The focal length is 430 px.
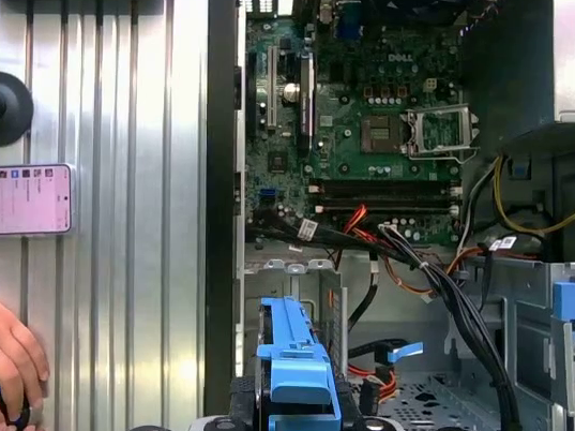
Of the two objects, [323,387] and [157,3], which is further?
[157,3]

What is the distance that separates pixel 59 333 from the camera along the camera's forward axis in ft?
1.50

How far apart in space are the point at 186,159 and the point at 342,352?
0.886ft

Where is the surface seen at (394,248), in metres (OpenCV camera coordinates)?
(0.100, 0.031, 0.405)

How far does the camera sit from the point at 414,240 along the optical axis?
460 mm

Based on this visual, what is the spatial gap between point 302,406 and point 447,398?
1.149 feet

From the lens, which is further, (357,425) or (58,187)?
(58,187)

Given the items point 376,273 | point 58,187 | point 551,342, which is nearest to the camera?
point 551,342

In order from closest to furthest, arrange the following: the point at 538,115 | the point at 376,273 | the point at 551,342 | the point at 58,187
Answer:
the point at 551,342, the point at 538,115, the point at 376,273, the point at 58,187

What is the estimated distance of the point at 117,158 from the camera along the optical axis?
46.6 centimetres

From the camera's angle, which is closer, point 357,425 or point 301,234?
point 357,425

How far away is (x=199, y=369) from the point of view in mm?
455

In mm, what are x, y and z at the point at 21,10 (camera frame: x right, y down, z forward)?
(-304, -235, 472)

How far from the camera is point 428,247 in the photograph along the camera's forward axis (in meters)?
0.47

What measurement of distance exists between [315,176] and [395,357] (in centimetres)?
22.7

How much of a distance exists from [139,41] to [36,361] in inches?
14.55

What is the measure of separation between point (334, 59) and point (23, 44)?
0.35m

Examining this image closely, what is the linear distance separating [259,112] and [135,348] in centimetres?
29.2

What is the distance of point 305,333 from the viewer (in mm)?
168

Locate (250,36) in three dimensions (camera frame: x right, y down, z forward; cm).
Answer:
(-4.1, -19.4, 46.7)

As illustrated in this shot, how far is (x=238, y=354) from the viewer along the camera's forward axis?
296 mm

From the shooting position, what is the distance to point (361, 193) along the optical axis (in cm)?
45.2

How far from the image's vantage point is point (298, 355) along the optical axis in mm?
142
